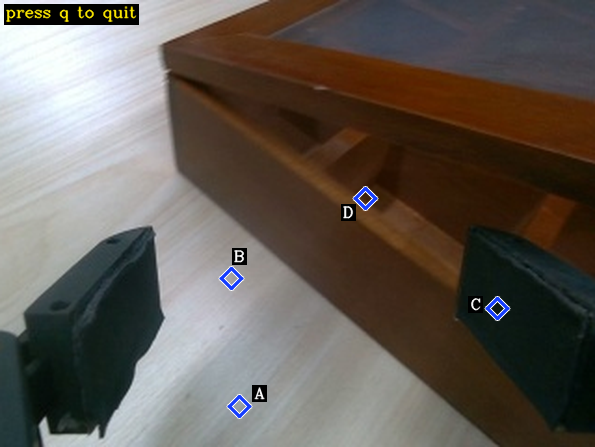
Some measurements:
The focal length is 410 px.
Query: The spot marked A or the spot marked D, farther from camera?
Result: The more distant is the spot marked D.
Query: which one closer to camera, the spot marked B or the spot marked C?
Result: I'd say the spot marked C.
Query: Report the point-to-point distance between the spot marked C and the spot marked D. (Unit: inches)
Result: approx 4.4 inches
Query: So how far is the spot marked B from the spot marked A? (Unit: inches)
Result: Roughly 1.9 inches in a straight line.
